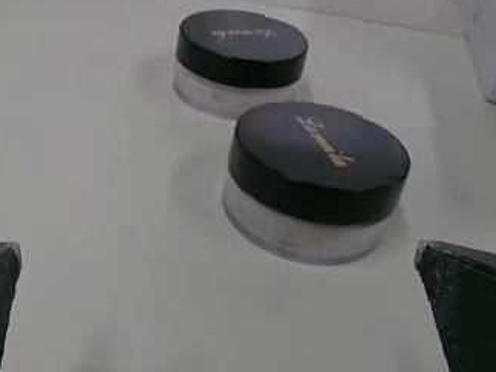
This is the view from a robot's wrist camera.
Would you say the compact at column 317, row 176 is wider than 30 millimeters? yep
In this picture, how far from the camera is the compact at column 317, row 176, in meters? 0.165 meters from the camera.
